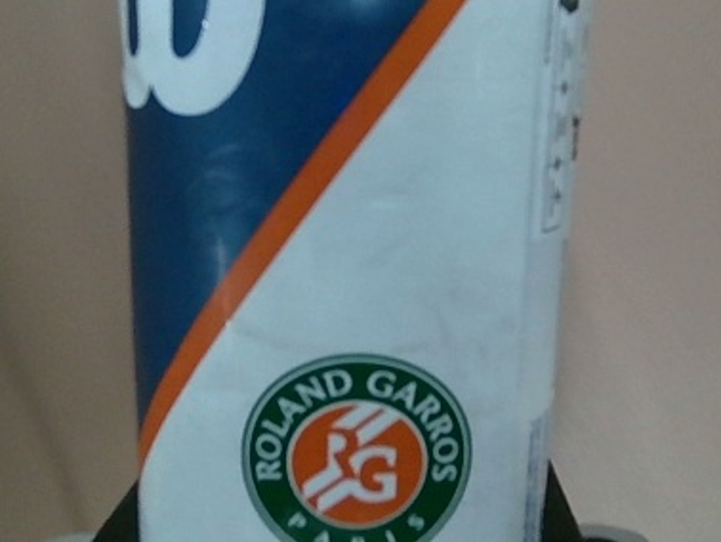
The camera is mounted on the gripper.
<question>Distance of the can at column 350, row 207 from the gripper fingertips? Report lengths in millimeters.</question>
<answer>102</answer>
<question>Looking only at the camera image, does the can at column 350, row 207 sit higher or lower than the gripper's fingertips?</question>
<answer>higher</answer>
